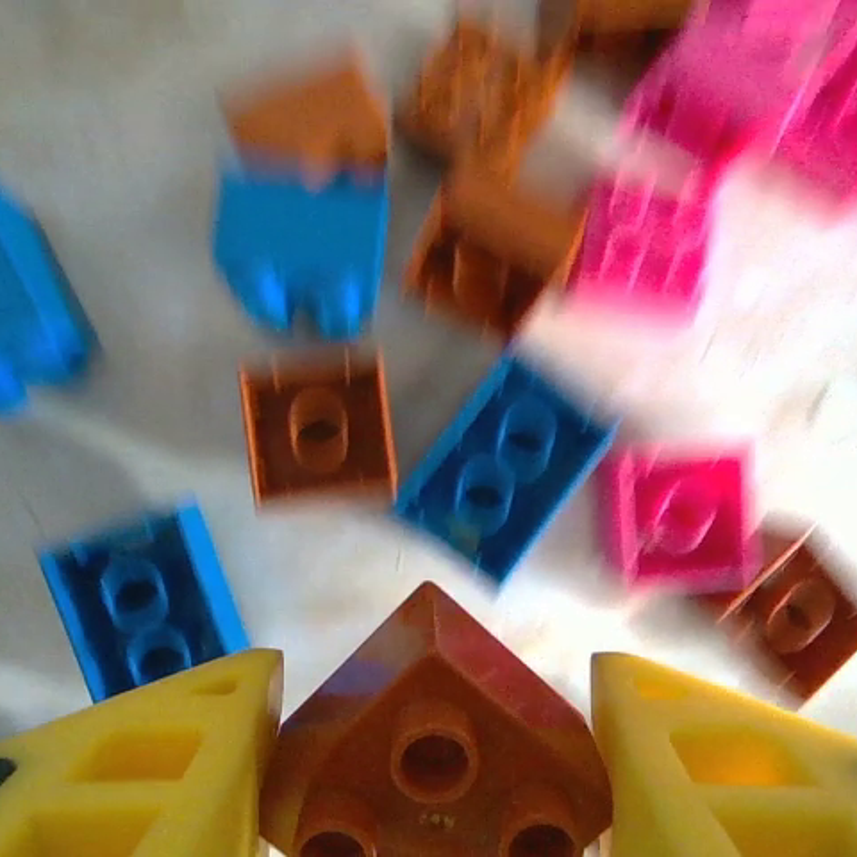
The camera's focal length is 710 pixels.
**If I want to set a napkin beside the orange-brown brick near [316, 420] on the side away from the blue lego near [141, 593], which side of the orange-brown brick near [316, 420] is that in the image, left or right?**
Right

**Numbering them 1 and 2 from the left in this photo, which gets number 1, the orange-brown brick near [316, 420] or the blue lego near [141, 593]?**
The blue lego

